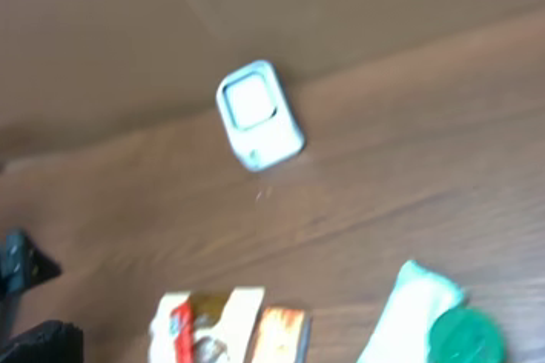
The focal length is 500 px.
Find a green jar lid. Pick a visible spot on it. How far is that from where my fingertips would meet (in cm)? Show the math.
Where the fingertips would meet: pixel (320, 349), depth: about 9.5 cm
Green jar lid: pixel (467, 343), depth: about 42.9 cm
Ahead = object depth - fingertip depth = 42.9 - 9.5 = 33.4 cm
Right of the fingertips: about 12.7 cm
Down from the fingertips: about 11.9 cm
Distance = sqrt(ahead^2 + right^2 + down^2) = sqrt(33.4^2 + 12.7^2 + 11.9^2) = 37.7 cm
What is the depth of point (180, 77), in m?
0.813
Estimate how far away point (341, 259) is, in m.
0.611
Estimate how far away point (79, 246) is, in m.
0.807
